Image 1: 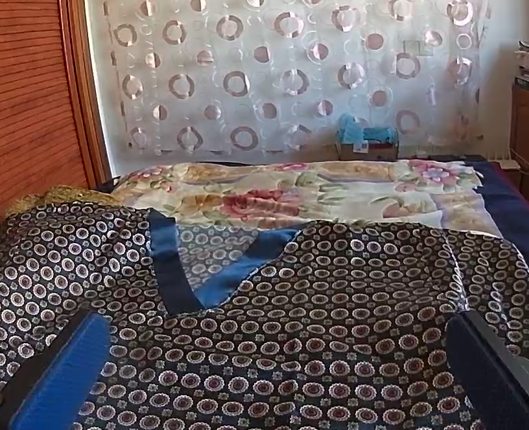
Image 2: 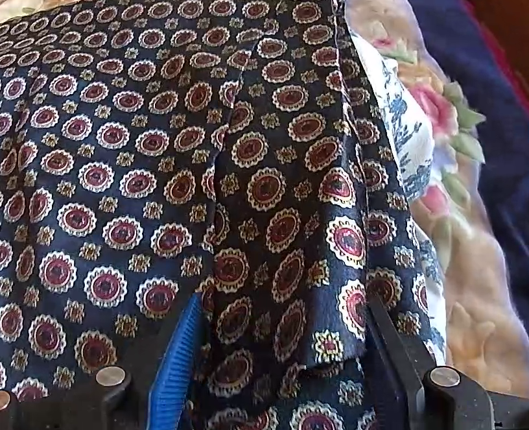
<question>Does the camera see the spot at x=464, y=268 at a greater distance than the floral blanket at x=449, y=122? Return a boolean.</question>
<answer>false</answer>
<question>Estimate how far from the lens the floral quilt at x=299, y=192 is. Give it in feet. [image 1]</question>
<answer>approximately 4.1 feet</answer>
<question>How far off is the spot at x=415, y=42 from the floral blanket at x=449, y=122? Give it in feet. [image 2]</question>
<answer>approximately 0.8 feet</answer>
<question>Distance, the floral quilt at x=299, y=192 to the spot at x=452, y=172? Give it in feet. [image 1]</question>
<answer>approximately 1.8 feet</answer>
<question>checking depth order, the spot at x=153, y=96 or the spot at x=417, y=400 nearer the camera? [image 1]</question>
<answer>the spot at x=417, y=400</answer>
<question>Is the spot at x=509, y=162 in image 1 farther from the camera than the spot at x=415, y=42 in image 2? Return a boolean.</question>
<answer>true</answer>
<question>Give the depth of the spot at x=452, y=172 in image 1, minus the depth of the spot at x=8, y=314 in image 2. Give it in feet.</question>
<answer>3.7 feet</answer>
